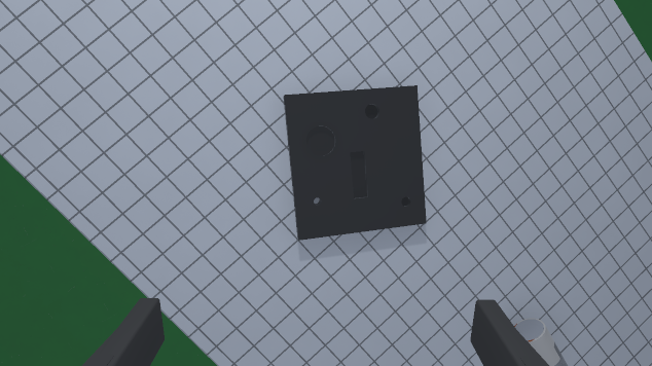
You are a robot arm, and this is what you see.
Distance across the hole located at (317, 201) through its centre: 0.7 centimeters
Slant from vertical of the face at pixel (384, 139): 90°
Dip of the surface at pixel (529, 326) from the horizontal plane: 90°
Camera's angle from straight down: 12°
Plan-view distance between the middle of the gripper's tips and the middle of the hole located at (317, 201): 3.8 centimeters
